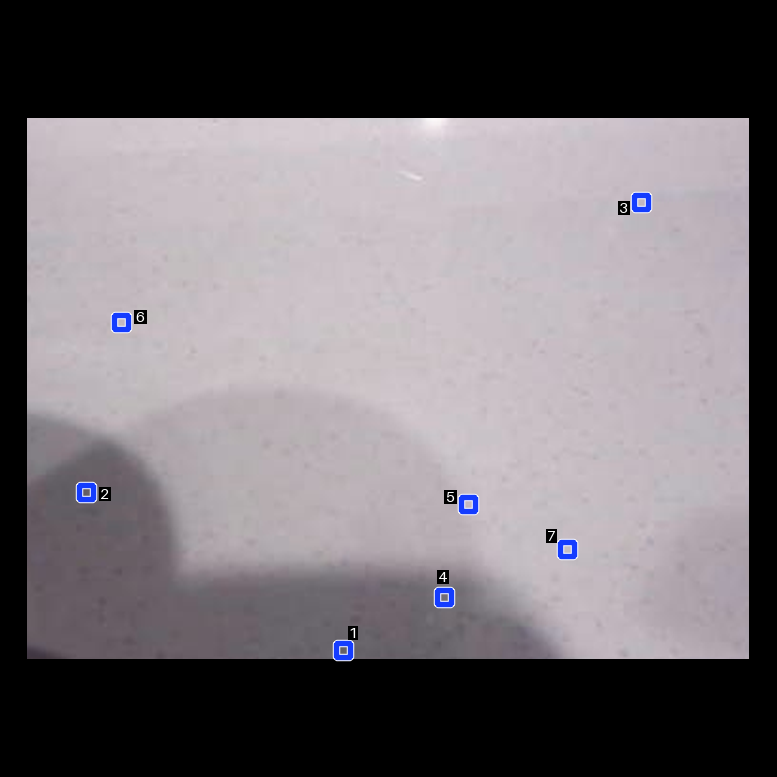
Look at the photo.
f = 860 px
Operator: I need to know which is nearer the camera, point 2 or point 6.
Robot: Point 2.
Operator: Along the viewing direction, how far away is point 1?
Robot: 16.2cm.
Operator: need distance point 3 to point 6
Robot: 16.1cm.
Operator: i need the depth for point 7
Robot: 18.1cm.
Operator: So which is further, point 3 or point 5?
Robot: Point 3.
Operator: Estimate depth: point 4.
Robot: 17.1cm.
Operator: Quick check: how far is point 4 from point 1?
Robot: 2.3cm.
